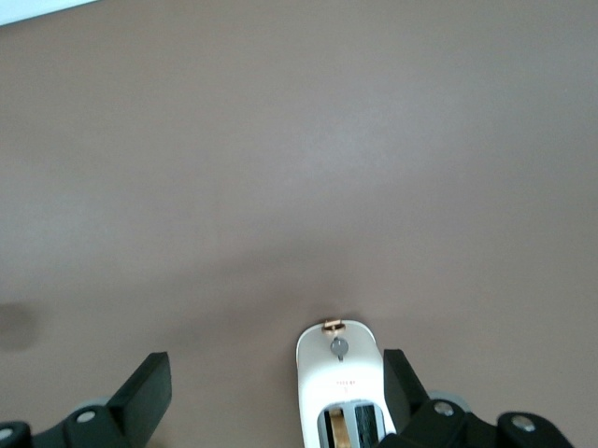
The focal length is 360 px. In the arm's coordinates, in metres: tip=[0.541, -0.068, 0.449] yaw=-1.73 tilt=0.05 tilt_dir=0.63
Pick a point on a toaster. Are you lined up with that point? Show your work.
Toaster: pixel (341, 387)
Spot straight below the gripper: (302, 239)
Offset right in the image ≈ 0.053 m
Offset up in the image ≈ -0.183 m
Image right, in the arm's axes = (cos(yaw), sin(yaw)) = (cos(-1.73), sin(-1.73)) = (-0.159, -0.987)
Image up, in the arm's axes = (-sin(yaw), cos(yaw)) = (0.987, -0.159)
Move = offset right × image right + offset up × image up = 0.053 × (-0.159, -0.987) + (-0.183) × (0.987, -0.159) = (-0.189, -0.023) m
Goal = tip + move = (0.541, -0.068) + (-0.189, -0.023) = (0.352, -0.091) m
Length of the move = √((-0.189)² + (-0.023)²) = 0.190 m
Lined up (within 0.02 m)? 0.190 ≥ 0.02, so no
